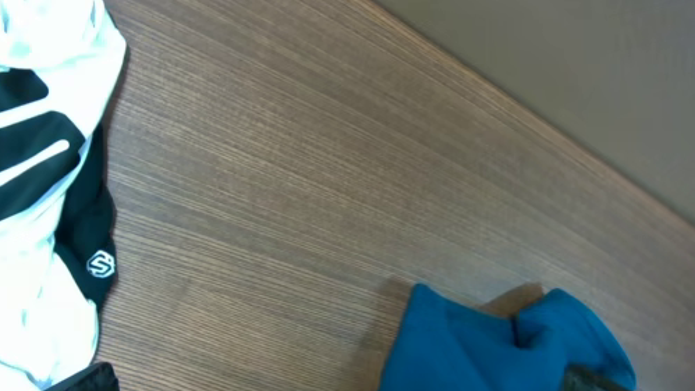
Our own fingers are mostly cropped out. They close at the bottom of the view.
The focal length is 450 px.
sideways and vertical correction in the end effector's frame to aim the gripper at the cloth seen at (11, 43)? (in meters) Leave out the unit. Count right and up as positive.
-0.190, 0.054

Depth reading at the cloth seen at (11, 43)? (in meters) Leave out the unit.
0.257

